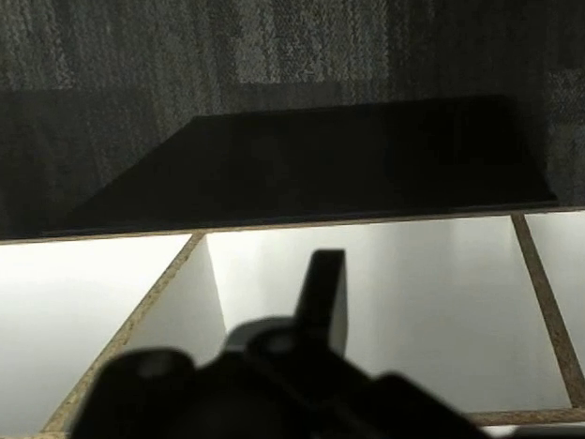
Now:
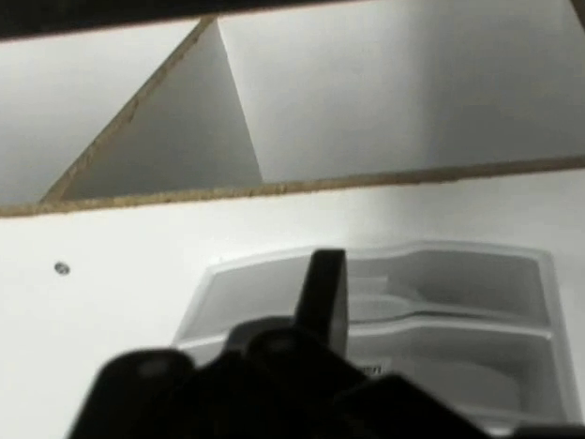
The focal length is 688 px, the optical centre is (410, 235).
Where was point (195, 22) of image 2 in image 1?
[186, 238]
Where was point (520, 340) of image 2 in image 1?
out of view
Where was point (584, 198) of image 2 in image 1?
out of view
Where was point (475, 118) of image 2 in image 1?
[436, 329]
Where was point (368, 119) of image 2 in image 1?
hidden
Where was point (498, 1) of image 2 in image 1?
[457, 233]
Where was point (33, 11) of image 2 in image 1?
[23, 189]
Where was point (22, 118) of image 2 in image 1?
[11, 313]
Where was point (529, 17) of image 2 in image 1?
[484, 247]
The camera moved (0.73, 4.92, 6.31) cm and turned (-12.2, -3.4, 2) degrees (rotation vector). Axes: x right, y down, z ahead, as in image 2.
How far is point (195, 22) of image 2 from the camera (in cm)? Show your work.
In image 1: (186, 238)
Lens distortion: small
With the camera's turn undone = (186, 238) rotated by (12.2, 3.4, -2) degrees = (224, 98)
Parallax in y = 98 - 22 = 76 px
Pixels from centre = 98 - 235 = -137 px
Depth = (focal length * move down - pixels from centre * move ahead) / parallax = (688 * 4.92 - (-137) * 6.31) / 76 = (3384.96 - (-864.47)) / 76 = 4249.43 / 76 = 55.9 cm
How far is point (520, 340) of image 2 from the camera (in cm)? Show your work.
In image 1: out of view, so can't triangulate
Depth: about 28.7 cm
